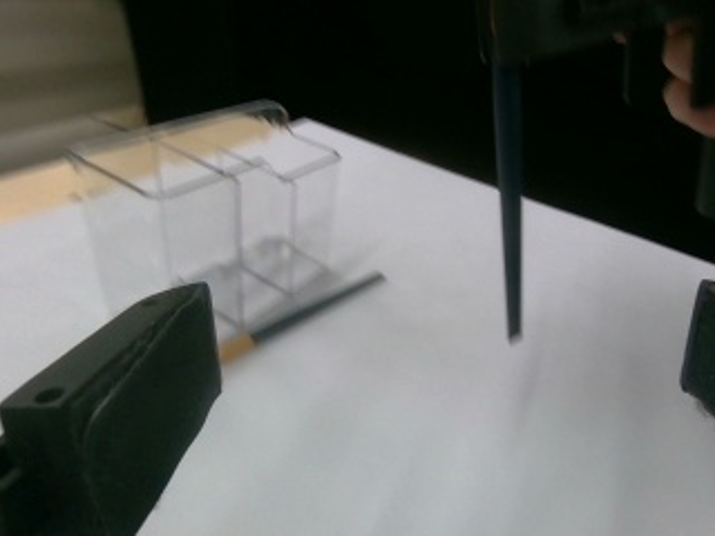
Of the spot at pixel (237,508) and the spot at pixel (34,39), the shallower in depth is the spot at pixel (237,508).
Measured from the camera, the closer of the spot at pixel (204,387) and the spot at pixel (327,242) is the spot at pixel (204,387).
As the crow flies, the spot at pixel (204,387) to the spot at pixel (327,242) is 24.6 cm.
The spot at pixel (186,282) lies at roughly 23.0 cm from the camera.
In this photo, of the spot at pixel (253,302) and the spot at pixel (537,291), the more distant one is the spot at pixel (537,291).
